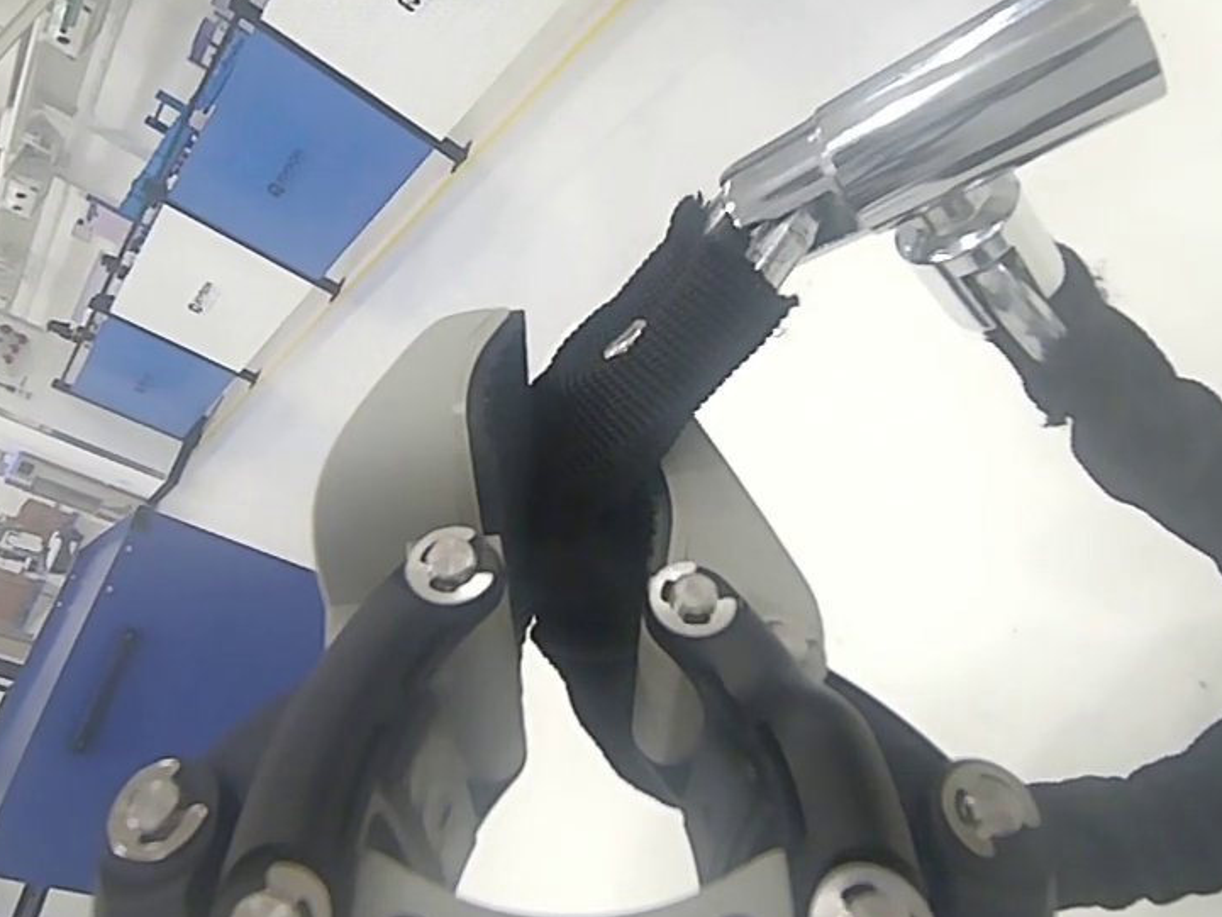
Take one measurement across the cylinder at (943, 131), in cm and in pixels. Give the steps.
Actual size ≈ 1.6 cm
Edge pixels: (902, 60), (973, 183)
Apparent size = √((973 − 902)² + (183 − 60)²) = 142 px
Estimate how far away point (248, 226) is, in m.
4.538
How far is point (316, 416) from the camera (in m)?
4.059
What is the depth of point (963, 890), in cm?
6.4
